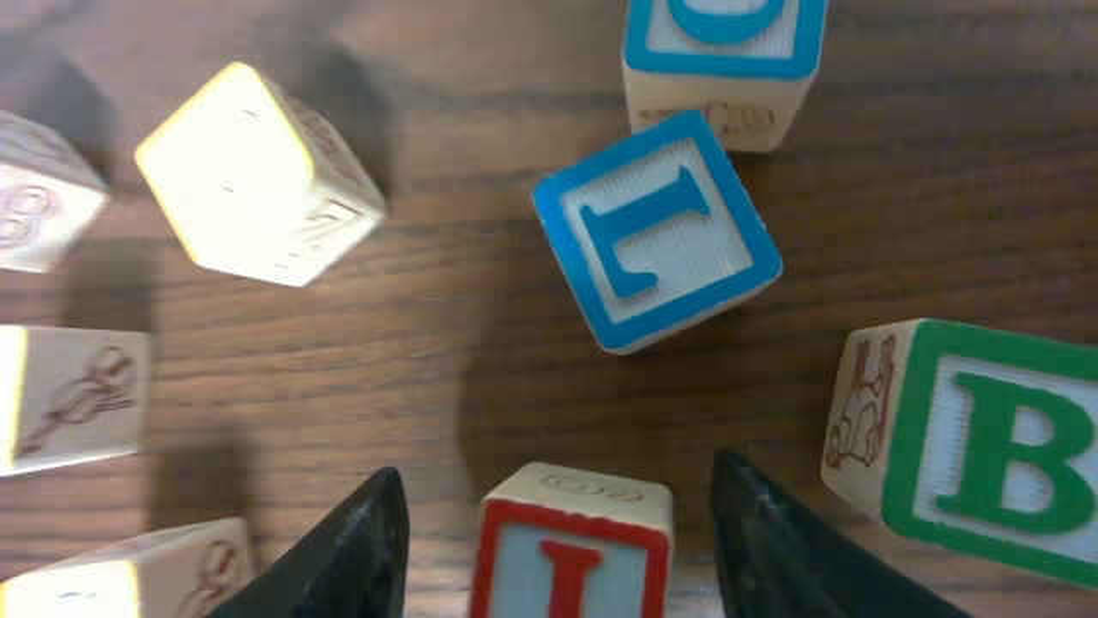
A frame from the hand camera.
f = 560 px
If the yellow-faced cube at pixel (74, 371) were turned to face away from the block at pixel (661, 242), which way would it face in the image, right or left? Left.
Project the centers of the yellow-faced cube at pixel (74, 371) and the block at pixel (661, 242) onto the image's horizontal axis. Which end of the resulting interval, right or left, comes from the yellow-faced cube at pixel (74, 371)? Left.
